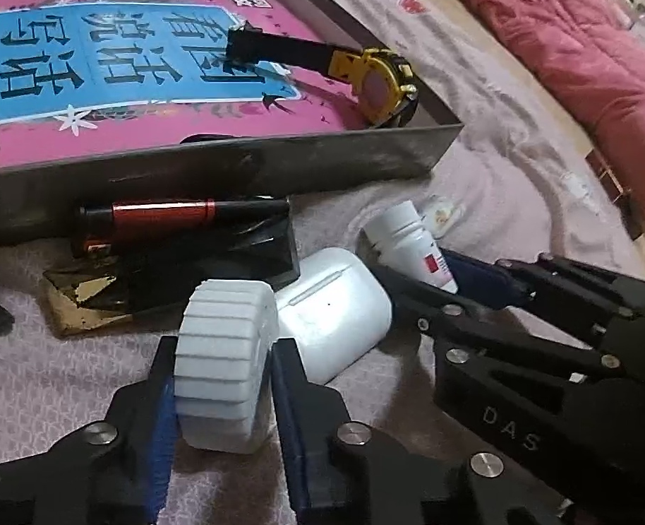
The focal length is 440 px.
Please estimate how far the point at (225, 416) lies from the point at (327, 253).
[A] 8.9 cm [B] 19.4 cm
[A]

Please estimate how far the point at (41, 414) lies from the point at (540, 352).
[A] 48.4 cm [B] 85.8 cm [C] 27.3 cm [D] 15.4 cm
[D]

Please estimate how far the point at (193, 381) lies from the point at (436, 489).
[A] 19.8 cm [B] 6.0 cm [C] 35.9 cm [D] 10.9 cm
[B]

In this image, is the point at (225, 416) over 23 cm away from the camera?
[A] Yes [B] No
[B]

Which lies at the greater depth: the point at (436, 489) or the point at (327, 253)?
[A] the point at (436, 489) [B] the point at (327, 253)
[B]

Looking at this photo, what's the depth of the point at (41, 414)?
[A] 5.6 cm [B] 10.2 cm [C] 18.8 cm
[B]

